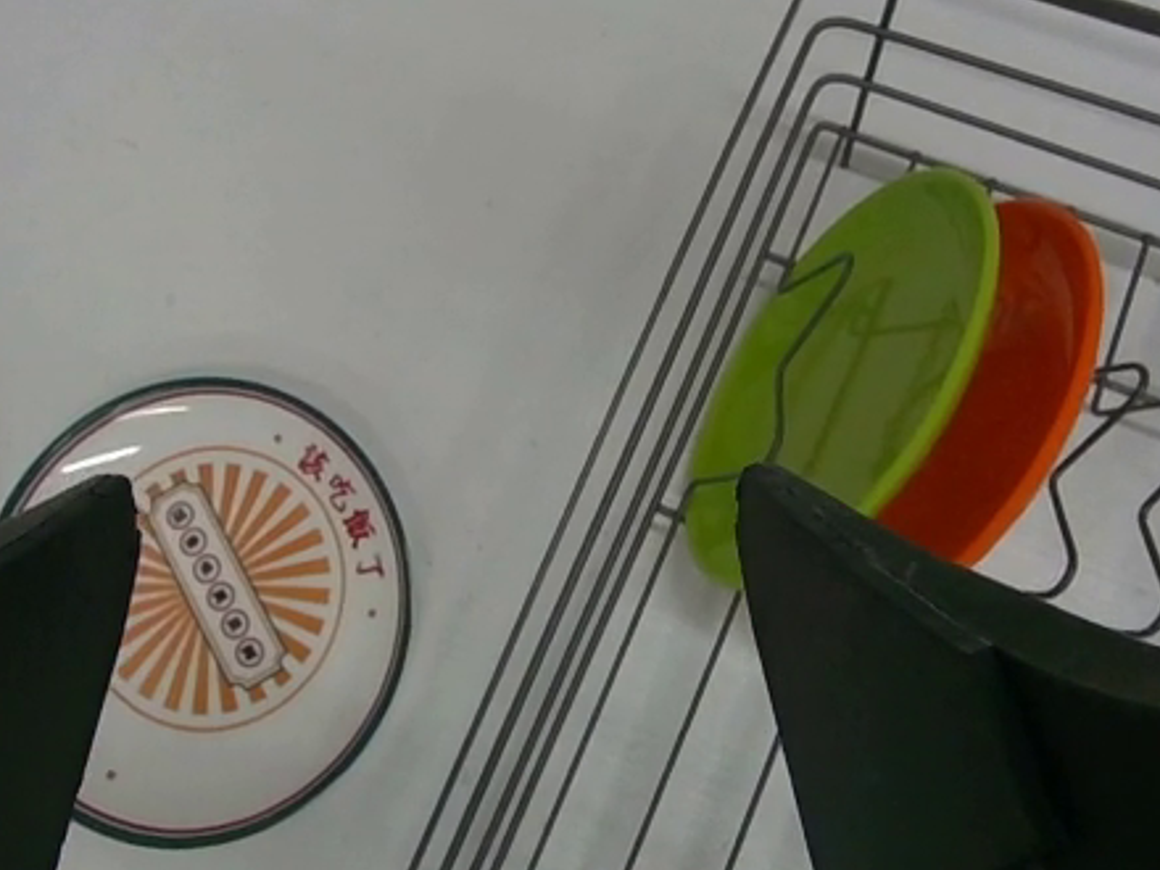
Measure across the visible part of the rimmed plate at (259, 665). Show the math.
True size ≈ 17.7 cm
Edge pixels: (171, 383), (274, 819)
Apparent size = √((274 - 171)² + (819 - 383)²) = 448 px
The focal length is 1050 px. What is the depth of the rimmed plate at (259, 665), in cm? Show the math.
Distance = focal length × true size / apparent size = 1050 × 17.7 / 448 = 41.5 cm
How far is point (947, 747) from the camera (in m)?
0.083
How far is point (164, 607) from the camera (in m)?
0.414
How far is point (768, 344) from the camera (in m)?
0.385
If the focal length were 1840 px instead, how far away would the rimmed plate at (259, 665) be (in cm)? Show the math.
Distance = focal length × true size / apparent size = 1840 × 17.7 / 448 = 72.7 cm
